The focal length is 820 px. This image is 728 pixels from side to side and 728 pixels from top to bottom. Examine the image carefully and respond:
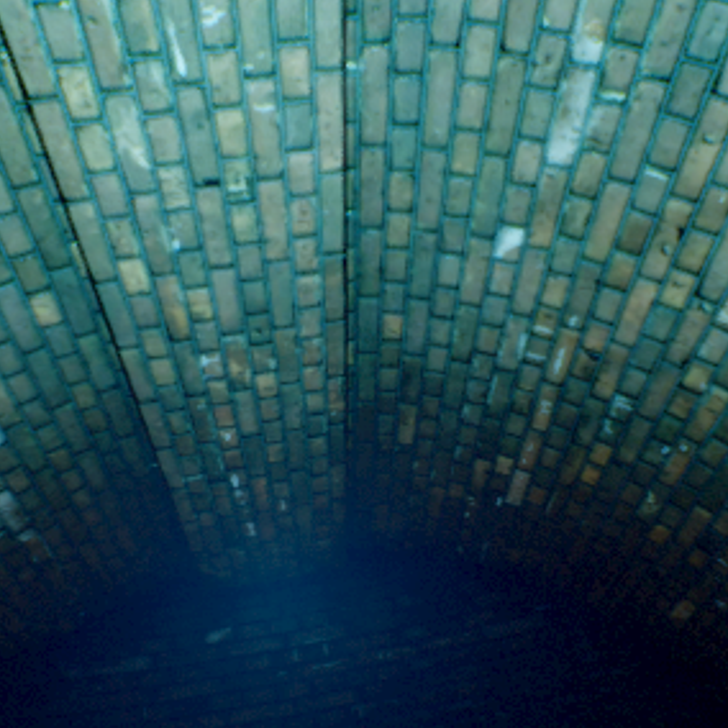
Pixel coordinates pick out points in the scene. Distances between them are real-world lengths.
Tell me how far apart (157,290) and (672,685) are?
310cm

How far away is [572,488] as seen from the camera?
365 cm

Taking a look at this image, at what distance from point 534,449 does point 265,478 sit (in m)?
1.21

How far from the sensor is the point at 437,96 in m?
2.48

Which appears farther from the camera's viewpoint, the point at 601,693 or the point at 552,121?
the point at 601,693

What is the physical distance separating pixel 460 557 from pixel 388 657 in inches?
27.6

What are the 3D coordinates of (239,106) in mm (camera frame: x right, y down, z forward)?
(-330, -663, 2321)

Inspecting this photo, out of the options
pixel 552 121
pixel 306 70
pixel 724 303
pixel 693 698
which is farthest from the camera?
pixel 693 698

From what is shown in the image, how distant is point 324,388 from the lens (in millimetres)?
3289

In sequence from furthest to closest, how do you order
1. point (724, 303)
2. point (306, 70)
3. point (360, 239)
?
point (360, 239) → point (724, 303) → point (306, 70)

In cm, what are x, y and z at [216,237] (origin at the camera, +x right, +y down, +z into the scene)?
(-45, -37, 263)

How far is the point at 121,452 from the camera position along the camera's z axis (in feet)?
11.4

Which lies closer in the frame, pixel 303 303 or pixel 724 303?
pixel 724 303

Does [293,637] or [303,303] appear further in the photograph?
[293,637]

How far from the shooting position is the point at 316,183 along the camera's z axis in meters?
2.55

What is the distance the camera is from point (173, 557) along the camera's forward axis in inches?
168

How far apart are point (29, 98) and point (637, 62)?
1550 millimetres

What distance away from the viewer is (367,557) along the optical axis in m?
4.59

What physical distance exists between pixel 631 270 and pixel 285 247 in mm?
1113

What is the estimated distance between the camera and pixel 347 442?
3799 mm

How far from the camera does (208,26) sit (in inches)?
84.7

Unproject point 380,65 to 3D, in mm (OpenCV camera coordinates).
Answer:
(47, -796, 2416)

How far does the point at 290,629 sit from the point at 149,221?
2593 mm
